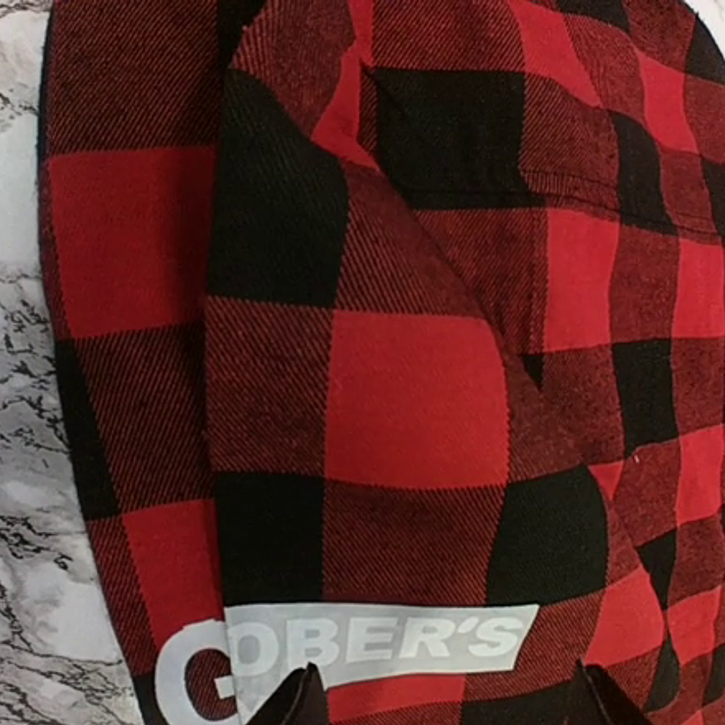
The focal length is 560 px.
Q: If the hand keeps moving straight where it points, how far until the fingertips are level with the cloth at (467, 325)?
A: 4.1cm or so.
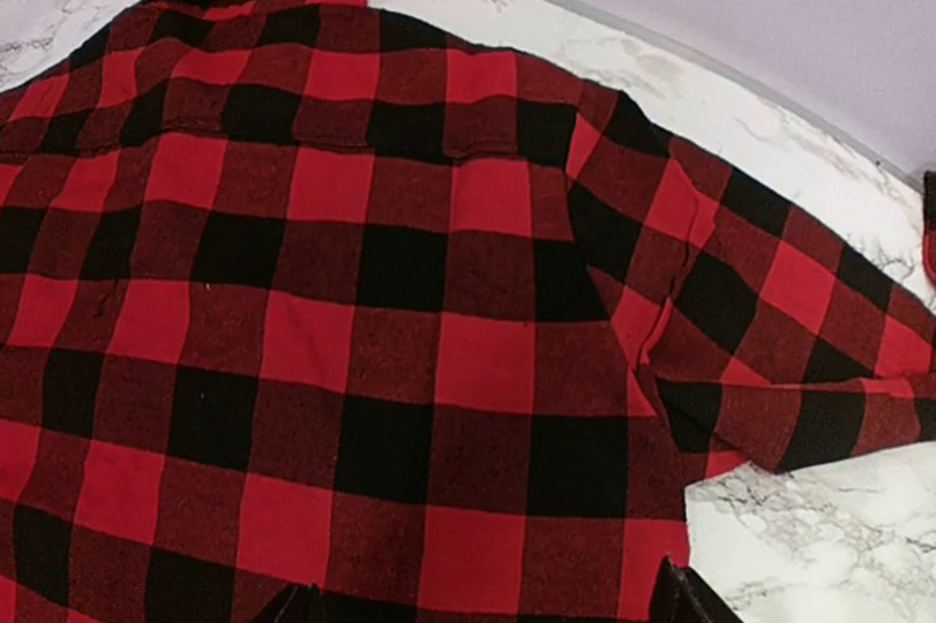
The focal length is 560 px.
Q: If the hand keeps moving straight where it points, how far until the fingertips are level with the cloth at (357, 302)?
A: 15.8cm or so.
